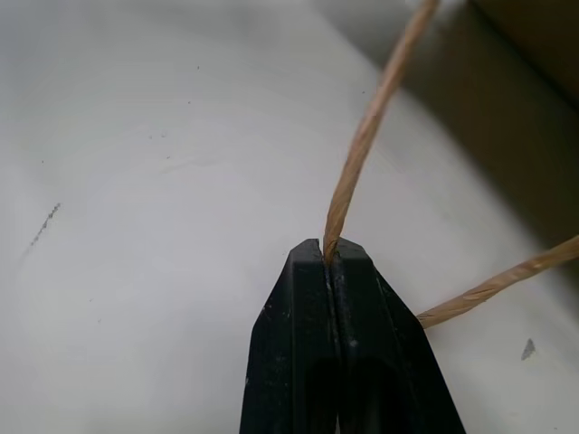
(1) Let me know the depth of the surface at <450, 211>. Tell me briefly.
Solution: 12.5 cm, roughly.
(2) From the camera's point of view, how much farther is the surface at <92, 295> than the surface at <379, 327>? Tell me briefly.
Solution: by 4.3 cm
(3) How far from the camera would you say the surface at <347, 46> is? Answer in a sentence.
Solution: It's about 16.4 cm away.
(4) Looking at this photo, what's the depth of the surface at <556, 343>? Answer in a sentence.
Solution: It's 10.4 cm away.
